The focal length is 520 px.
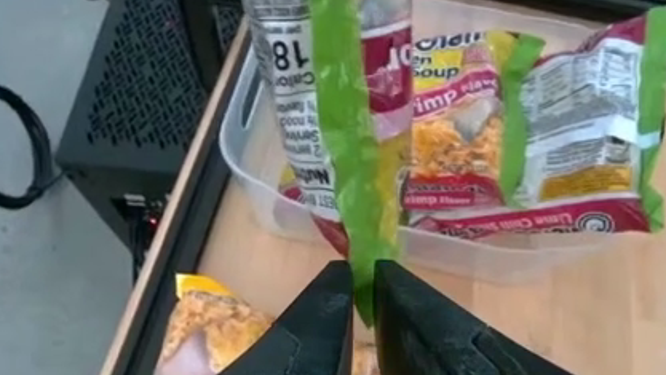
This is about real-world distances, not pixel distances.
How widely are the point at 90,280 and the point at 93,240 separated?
0.095m

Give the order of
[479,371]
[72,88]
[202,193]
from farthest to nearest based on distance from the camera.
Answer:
[72,88], [202,193], [479,371]

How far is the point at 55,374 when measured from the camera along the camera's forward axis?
103.0 cm

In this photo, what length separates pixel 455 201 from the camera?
26.1 centimetres

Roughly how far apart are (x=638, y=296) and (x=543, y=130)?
5.06 inches

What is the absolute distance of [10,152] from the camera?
4.041ft

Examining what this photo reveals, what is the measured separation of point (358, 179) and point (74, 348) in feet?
3.761

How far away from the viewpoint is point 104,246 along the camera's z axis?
115.5 cm

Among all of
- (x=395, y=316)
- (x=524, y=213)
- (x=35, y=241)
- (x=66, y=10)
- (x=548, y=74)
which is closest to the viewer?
(x=395, y=316)

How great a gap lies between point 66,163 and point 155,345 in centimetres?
45.7

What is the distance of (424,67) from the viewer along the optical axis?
0.294 m

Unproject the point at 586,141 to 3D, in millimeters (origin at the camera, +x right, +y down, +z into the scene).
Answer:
(116, -21, 238)

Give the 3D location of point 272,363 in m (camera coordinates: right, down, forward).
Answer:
(-0.008, 0.022, 0.063)

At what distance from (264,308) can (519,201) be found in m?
0.148

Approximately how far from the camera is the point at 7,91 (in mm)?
1123

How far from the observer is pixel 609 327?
11.71 inches

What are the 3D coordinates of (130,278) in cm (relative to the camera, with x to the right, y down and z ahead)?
(-44.8, 20.1, 112.4)

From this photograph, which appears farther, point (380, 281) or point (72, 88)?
point (72, 88)

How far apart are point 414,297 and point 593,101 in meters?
0.200

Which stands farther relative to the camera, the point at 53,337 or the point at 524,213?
the point at 53,337

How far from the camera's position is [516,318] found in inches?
11.69

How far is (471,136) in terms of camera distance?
0.838 feet

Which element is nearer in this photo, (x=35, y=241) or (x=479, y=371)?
(x=479, y=371)
